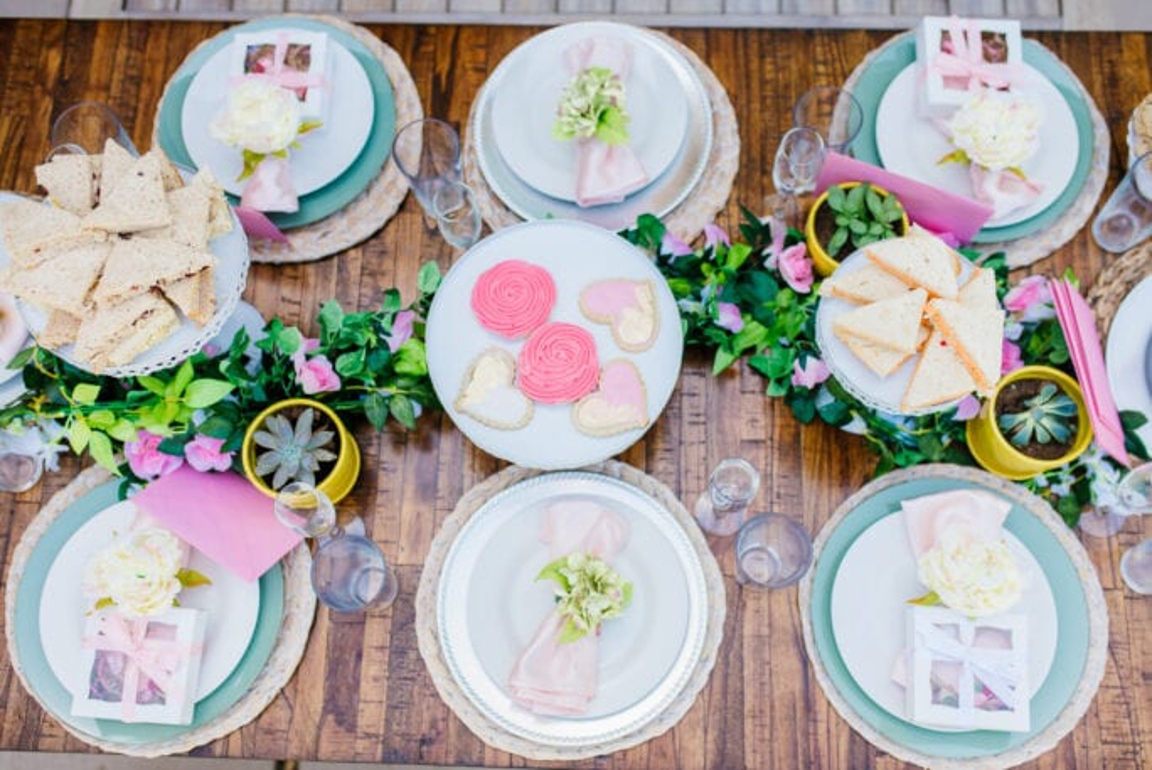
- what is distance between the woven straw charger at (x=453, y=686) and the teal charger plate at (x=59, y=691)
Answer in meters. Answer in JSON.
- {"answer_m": 0.48}
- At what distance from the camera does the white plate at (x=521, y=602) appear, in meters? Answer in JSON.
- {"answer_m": 1.57}
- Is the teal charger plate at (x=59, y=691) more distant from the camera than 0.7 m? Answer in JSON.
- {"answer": true}
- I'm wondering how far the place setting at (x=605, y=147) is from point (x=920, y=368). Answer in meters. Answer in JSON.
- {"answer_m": 0.49}
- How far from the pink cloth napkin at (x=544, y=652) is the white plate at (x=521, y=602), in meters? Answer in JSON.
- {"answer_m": 0.07}
